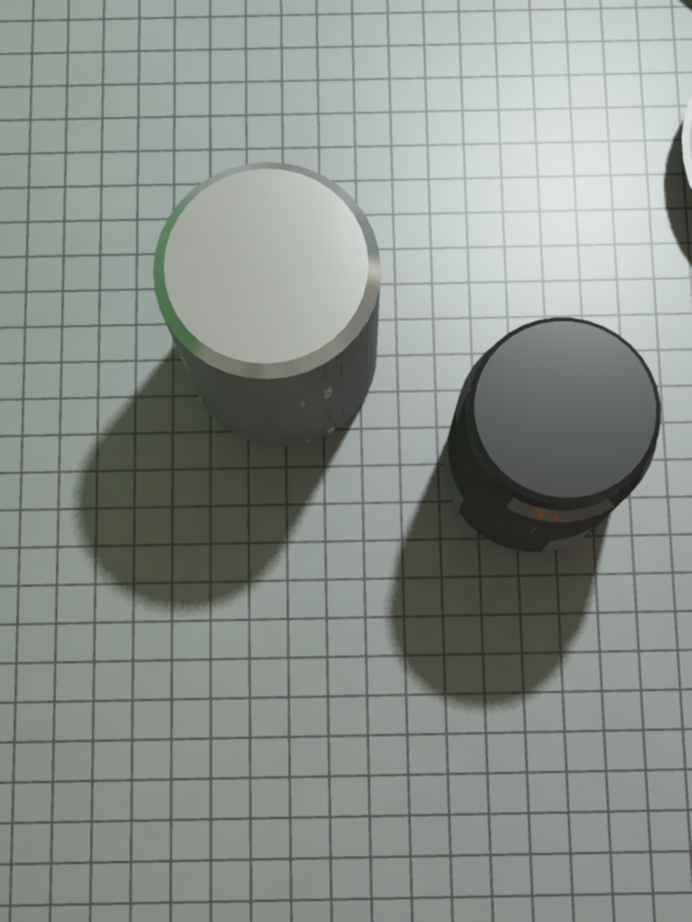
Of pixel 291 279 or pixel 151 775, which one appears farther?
pixel 151 775

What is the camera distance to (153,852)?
1.779 ft

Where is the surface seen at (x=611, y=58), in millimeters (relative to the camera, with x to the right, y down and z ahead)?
(109, -166, 604)

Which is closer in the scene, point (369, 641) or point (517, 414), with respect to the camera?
point (517, 414)

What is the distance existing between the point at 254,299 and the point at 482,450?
8.8 cm

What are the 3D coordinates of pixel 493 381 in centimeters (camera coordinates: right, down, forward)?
(4.8, -2.6, 47.7)

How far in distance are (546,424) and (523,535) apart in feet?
0.203

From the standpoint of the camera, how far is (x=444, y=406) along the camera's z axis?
575 mm

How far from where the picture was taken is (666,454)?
1.873ft

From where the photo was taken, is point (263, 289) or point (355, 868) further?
point (355, 868)

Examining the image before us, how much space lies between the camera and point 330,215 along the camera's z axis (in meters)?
0.475

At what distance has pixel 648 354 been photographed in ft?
1.899

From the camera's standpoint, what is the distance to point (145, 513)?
0.568 metres

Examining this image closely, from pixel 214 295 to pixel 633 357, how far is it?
0.451 feet

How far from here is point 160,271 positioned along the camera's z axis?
0.473 m

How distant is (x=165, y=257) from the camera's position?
1.551ft

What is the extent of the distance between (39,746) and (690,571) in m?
0.256
